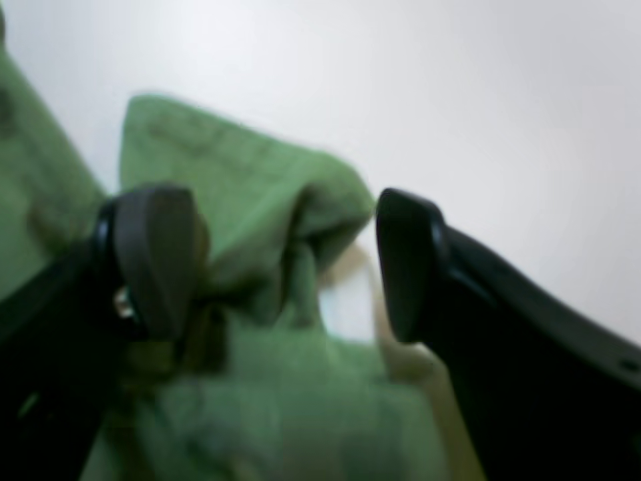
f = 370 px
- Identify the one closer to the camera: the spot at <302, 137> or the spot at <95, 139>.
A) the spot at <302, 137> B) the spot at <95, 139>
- B) the spot at <95, 139>
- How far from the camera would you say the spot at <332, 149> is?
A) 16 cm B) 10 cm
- A) 16 cm
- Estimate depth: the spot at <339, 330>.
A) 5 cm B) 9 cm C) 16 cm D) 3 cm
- C) 16 cm
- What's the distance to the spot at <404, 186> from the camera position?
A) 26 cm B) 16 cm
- B) 16 cm
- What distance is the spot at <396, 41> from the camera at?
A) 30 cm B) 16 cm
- B) 16 cm
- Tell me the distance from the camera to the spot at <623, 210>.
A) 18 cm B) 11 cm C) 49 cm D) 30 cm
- A) 18 cm
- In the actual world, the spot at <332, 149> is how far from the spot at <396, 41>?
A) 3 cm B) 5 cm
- B) 5 cm
